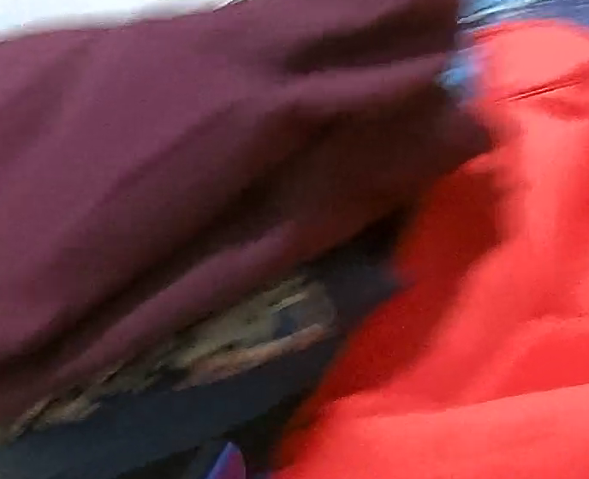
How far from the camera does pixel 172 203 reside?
143 millimetres

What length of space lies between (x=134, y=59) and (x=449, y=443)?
0.159 meters

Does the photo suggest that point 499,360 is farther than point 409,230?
No

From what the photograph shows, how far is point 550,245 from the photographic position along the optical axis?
19.6 centimetres

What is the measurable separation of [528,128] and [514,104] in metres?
0.020

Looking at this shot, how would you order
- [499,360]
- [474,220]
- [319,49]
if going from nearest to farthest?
[319,49] < [499,360] < [474,220]

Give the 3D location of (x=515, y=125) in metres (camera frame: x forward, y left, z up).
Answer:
(0.228, -0.101, 0.056)

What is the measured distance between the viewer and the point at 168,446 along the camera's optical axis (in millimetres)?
234

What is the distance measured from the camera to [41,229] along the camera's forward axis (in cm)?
14.1

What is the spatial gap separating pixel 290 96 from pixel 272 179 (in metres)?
0.025

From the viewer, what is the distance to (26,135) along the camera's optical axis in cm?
15.1

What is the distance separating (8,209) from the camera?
143 millimetres

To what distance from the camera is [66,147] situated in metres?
0.148

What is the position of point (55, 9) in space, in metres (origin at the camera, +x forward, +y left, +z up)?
(1.230, 0.678, 0.624)

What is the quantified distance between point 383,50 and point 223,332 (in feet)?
0.351

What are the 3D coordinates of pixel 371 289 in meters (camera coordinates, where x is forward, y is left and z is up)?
(0.210, -0.031, -0.020)

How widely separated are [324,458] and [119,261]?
0.355 ft

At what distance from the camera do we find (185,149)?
0.471 feet

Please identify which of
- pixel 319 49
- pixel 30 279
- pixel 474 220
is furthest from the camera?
pixel 474 220

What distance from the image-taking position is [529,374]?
0.183m

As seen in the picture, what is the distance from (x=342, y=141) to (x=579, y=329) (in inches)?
4.72

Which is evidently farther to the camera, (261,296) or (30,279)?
(261,296)

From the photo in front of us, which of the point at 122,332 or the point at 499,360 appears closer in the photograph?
the point at 122,332
